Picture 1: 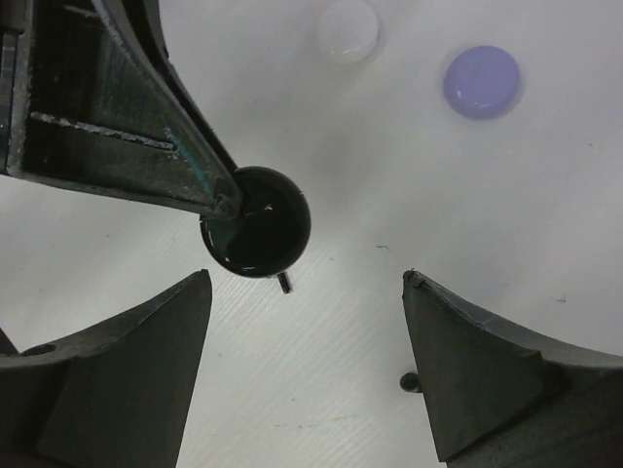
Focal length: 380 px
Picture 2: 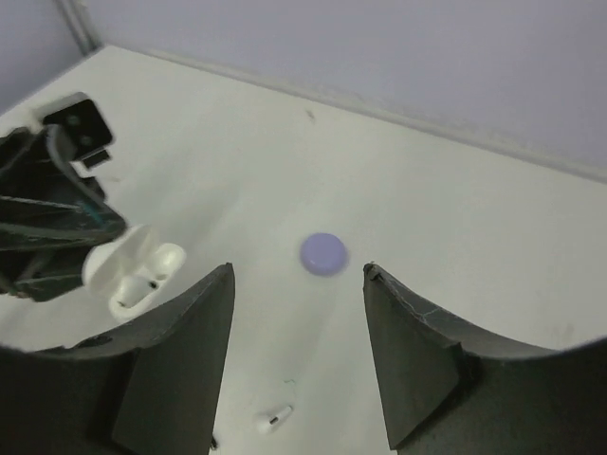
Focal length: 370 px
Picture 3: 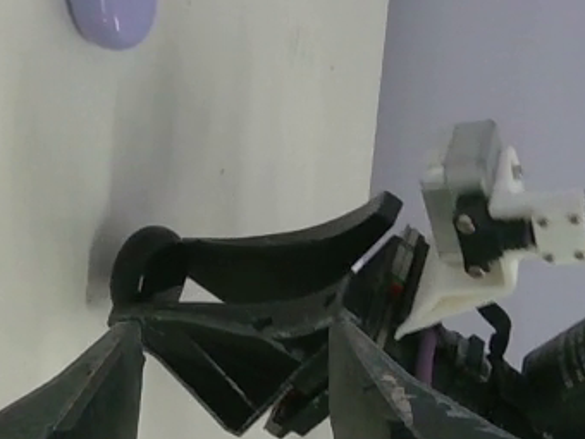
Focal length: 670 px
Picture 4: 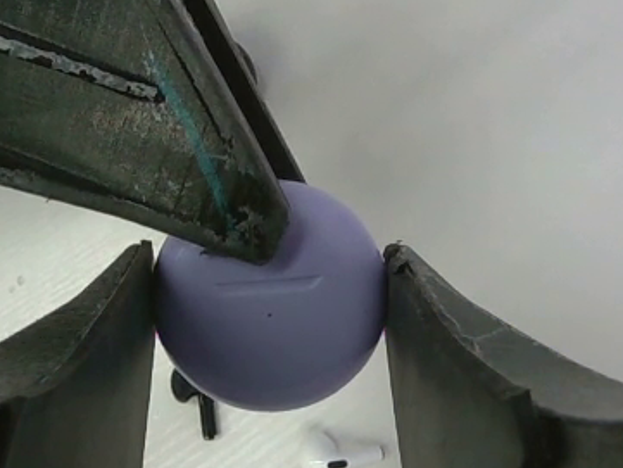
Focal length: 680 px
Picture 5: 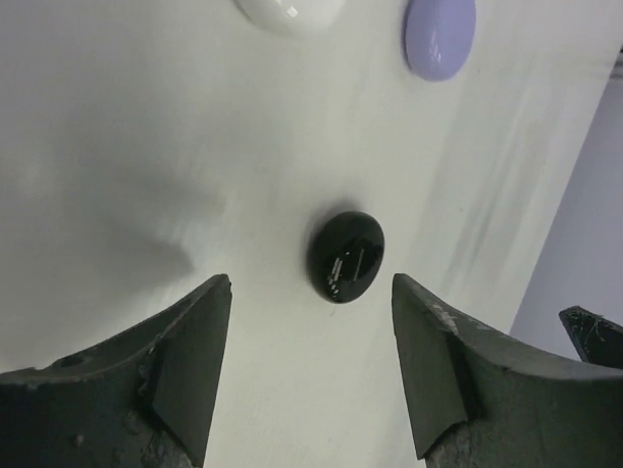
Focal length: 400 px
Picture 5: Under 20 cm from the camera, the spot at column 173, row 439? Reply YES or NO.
YES

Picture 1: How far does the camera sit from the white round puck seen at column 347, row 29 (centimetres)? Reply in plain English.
The white round puck seen at column 347, row 29 is at a depth of 28.3 cm.

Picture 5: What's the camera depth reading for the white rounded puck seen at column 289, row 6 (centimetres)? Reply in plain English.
The range from the camera to the white rounded puck seen at column 289, row 6 is 12.7 cm.

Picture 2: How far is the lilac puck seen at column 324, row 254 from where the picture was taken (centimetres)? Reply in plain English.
Relative to the camera, the lilac puck seen at column 324, row 254 sits at a depth of 39.4 cm.

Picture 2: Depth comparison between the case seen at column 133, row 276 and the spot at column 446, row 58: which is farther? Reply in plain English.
Depth comparison of the case seen at column 133, row 276 and the spot at column 446, row 58: the farther is the spot at column 446, row 58.

